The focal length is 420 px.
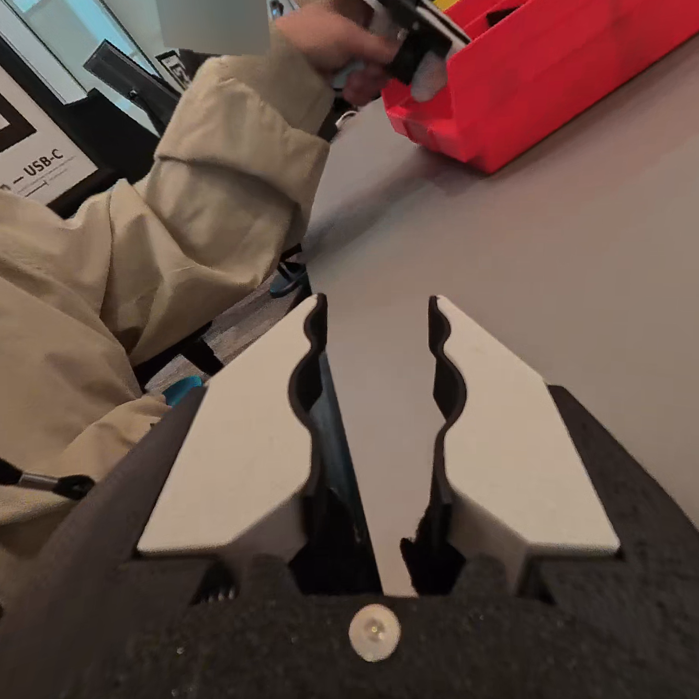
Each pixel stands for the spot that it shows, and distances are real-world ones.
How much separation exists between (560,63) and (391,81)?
0.700 feet

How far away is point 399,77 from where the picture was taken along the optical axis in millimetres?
387

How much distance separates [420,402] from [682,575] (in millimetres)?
182

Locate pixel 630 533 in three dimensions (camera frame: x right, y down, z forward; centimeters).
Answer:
(4.3, 2.8, 6.1)

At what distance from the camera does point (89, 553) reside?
2.59 inches

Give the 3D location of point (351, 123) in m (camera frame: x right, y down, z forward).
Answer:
(0.013, -0.460, 0.848)

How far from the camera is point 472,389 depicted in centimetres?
9.1

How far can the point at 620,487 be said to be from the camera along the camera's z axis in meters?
0.068

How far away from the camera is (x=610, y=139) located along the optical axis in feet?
0.995

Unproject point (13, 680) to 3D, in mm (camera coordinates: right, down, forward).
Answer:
(-38, 38, 53)

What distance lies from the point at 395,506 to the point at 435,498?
13.7 cm

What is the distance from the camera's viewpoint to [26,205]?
1.311 ft

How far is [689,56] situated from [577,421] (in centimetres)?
42.0

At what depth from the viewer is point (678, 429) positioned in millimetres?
153

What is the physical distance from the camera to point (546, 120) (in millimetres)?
347

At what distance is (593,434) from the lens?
78 millimetres
